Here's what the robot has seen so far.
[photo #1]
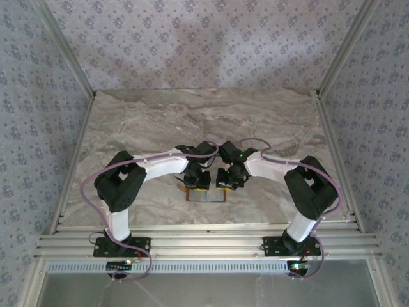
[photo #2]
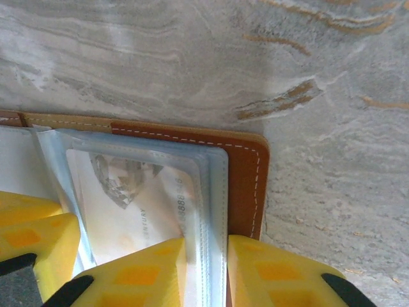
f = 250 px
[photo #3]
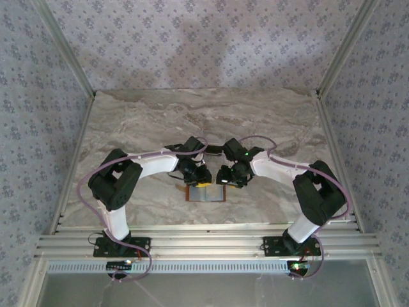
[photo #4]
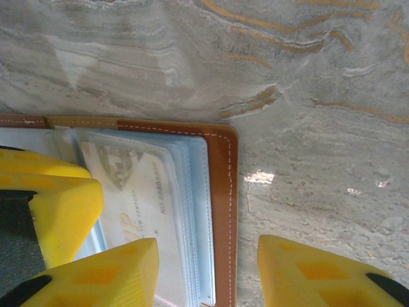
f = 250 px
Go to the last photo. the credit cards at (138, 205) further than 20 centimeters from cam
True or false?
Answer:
False
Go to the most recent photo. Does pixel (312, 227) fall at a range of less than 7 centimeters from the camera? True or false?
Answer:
False
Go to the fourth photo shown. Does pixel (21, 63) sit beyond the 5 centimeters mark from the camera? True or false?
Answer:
True
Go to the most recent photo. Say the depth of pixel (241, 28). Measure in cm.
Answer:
The camera's distance to pixel (241, 28) comes out to 8.6 centimeters.
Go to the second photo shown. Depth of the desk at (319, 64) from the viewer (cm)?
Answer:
The camera sees the desk at (319, 64) at a depth of 6.4 centimeters.
